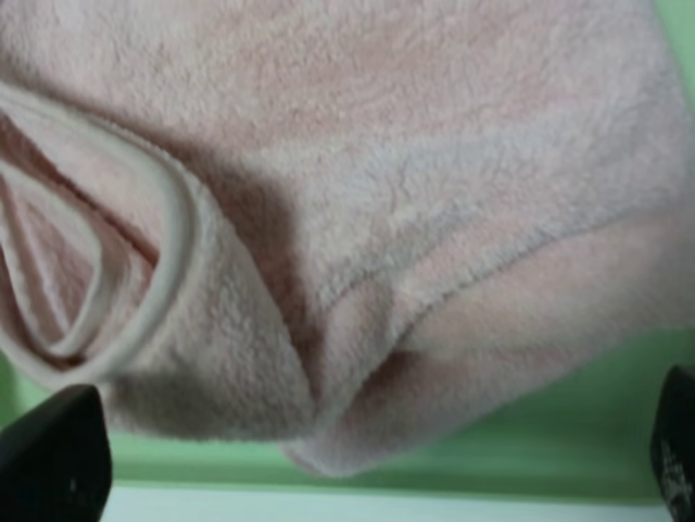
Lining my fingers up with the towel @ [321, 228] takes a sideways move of 11 millimetres left.
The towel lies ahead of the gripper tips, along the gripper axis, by 62 millimetres.
